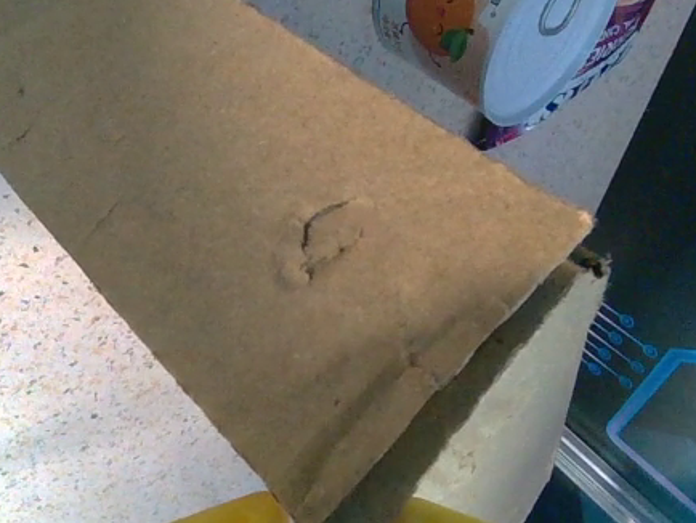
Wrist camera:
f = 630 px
Operator: Compute the depth of the can seen at (502,12) in camera coordinates. [mm]
Robot: 219
Operator: What's the depth to the spot at (683,15)? [mm]
Robot: 489
Operator: Compute the depth of the spot at (565,111) in camera coordinates. [mm]
Robot: 455
